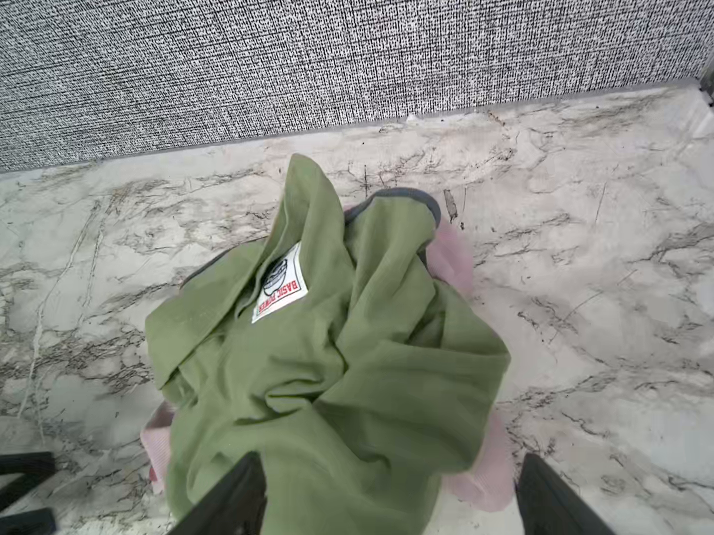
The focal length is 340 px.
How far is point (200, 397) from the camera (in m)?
0.18
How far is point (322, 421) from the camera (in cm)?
14.2
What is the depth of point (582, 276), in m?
0.29
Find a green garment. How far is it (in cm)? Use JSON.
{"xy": [352, 386], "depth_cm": 15.0}
